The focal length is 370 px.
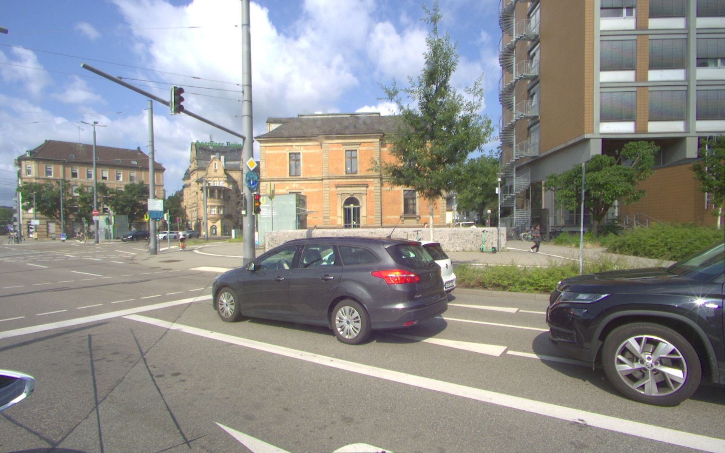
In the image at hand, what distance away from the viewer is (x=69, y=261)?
20.3m

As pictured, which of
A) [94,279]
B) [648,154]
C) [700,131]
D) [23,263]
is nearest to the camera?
[94,279]

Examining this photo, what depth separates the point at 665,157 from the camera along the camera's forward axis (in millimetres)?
28840

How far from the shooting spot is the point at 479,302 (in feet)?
28.3

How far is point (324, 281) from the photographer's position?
5452 mm

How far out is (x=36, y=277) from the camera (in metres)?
13.5

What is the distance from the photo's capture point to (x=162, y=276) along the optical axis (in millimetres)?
13916

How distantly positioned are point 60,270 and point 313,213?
25.4 m

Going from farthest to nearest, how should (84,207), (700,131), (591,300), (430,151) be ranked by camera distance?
(84,207) > (700,131) > (430,151) > (591,300)

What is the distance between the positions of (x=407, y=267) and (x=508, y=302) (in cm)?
458

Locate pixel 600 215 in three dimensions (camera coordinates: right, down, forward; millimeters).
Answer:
(16582, -1177, 25843)

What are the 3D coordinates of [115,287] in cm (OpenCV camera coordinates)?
(-730, 154, 1094)

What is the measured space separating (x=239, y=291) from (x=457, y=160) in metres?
7.45

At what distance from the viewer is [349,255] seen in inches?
272

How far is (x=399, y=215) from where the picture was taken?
3962 centimetres

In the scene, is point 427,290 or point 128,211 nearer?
point 427,290

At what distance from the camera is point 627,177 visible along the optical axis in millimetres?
23518

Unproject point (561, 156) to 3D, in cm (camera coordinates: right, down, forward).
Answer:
(1676, -620, 3126)

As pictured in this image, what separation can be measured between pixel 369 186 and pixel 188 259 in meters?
21.4

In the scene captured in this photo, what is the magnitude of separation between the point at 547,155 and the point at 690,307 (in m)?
34.0

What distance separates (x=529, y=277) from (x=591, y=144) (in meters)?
22.9

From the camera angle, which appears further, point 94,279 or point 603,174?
point 603,174
